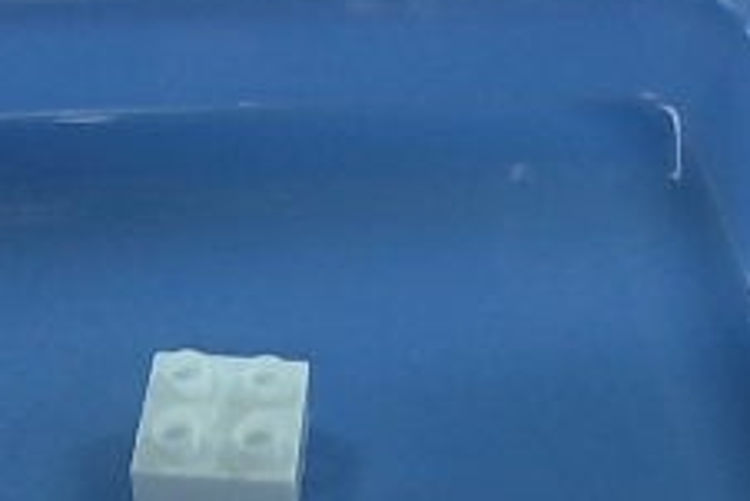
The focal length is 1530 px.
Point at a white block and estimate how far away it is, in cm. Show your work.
Location: (217, 446)
Endpoints: (136, 438), (305, 451)
Size in pixels = √((305 - 136)² + (451 - 438)²) = 169 px
Actual size ≈ 3.3 cm
Depth = focal length × actual size / size in pixels = 1530 × 3.3 / 169 = 29.9 cm
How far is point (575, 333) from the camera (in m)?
0.35
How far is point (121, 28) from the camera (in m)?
0.38
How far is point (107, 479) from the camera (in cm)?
31.8
